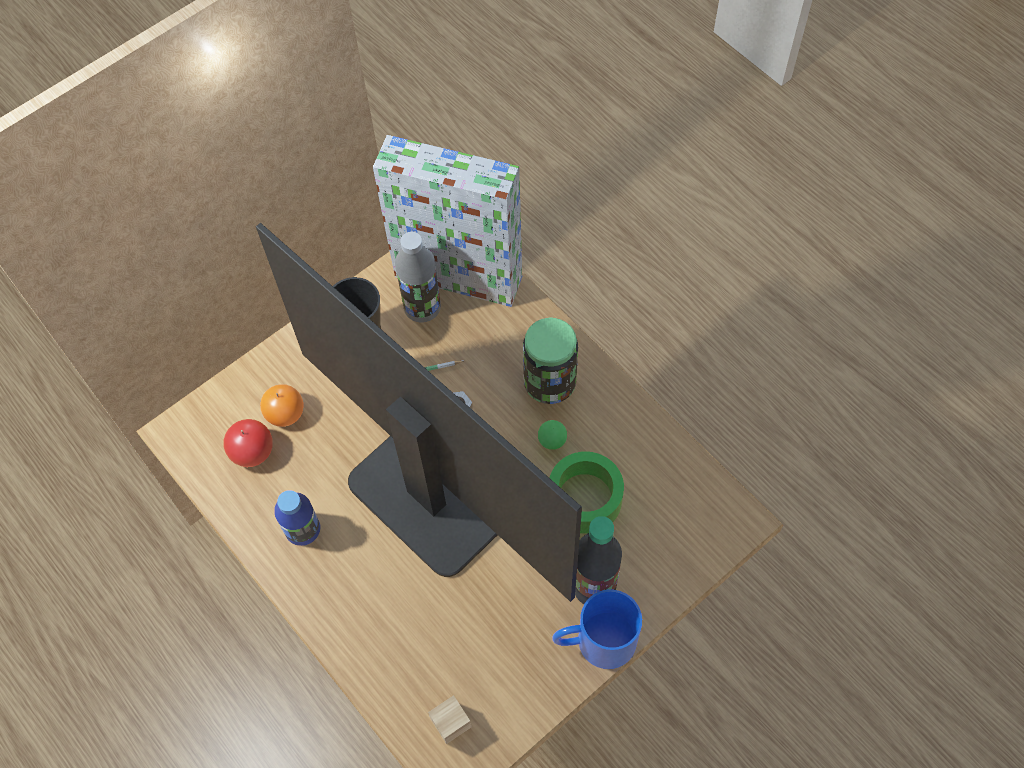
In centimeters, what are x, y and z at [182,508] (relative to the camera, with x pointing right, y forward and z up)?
(-69.5, 257.8, -26.3)

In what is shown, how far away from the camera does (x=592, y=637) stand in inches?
65.04

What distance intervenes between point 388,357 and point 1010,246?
6.675 feet

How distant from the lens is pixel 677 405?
2.765 m

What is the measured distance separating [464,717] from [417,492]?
0.314 meters

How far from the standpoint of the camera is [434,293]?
1834 millimetres

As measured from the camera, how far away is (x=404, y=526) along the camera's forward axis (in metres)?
1.724

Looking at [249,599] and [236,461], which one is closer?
[236,461]

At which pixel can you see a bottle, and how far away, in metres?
(417,279), 1.775 metres

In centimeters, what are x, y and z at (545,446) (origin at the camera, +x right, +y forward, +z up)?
(4.8, 176.2, -9.0)

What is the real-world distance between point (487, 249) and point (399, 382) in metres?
0.361

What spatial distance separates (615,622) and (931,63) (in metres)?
2.152

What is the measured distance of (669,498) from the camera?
1.745 metres

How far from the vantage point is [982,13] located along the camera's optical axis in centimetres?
327.3

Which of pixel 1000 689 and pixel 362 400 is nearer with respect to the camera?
pixel 362 400

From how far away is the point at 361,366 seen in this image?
156.3 cm

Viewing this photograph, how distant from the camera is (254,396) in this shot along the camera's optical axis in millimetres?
1833

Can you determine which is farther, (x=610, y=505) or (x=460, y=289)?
(x=460, y=289)
